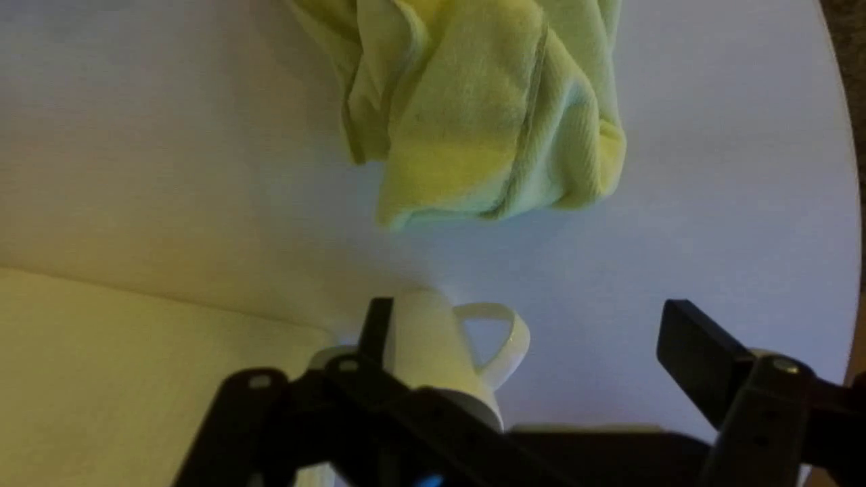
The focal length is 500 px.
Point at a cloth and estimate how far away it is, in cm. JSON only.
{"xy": [476, 78], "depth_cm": 22.7}
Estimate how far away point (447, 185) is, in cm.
23.5
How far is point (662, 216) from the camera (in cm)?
34.0
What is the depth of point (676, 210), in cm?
33.9
